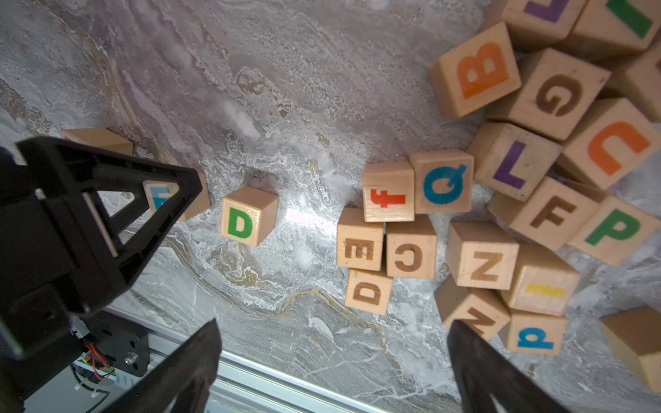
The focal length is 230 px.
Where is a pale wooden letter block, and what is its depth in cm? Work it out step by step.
Location: (469, 83)
Edges: (461, 45), (490, 102)
Span in the image = sqrt((490 - 461)**2 + (102 - 45)**2) = 64 px
Physical span ~ 2.9 cm
Depth = focal length * physical span / span in the image = 230 * 2.9 / 64 = 10.4 cm
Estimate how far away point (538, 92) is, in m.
0.108
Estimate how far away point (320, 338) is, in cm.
22.1
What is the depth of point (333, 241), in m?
0.187
